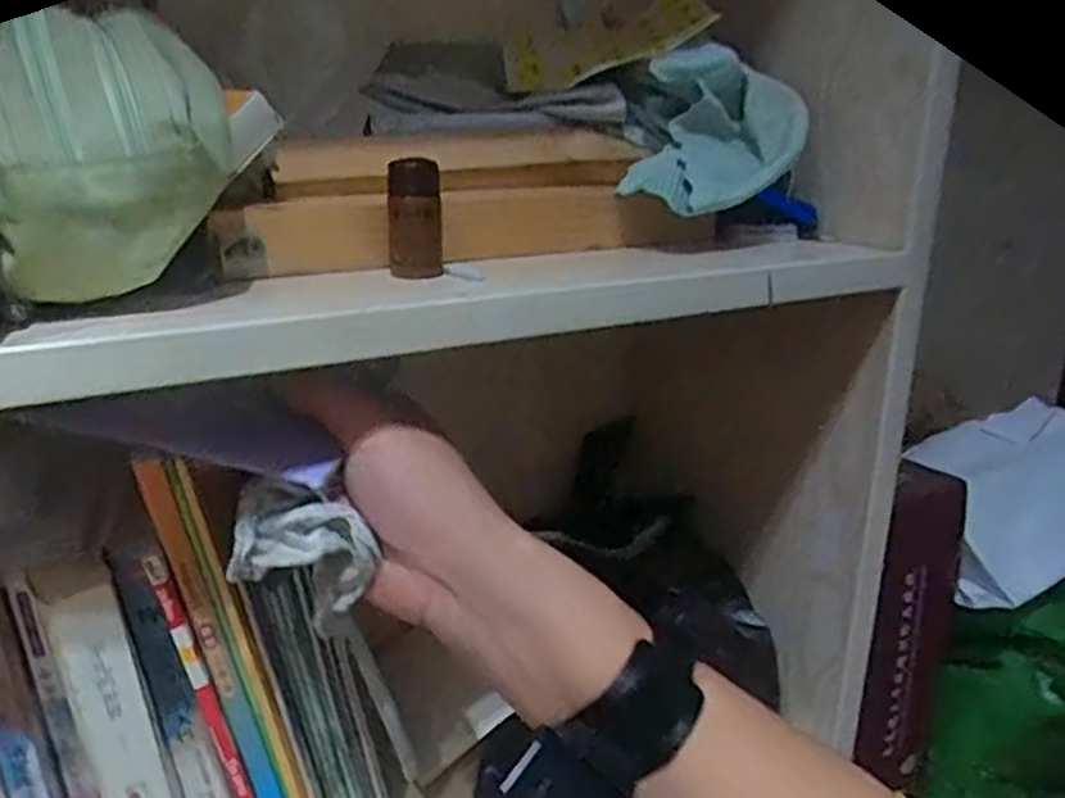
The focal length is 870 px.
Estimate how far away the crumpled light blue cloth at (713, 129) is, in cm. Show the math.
Opposite edges: (624, 128), (808, 128)
Physical size: about 9.5 cm
Size in the image = 808 - 624 = 184 px
Depth = focal length * physical size / size in the image = 870 * 9.5 / 184 = 44.9 cm
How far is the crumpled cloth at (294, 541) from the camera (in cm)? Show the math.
Opposite edges: (236, 510), (368, 589)
Physical size: about 6.1 cm
Size in the image = sqrt((368 - 236)^2 + (589 - 510)^2) = 154 px
Depth = focal length * physical size / size in the image = 870 * 6.1 / 154 = 34.5 cm
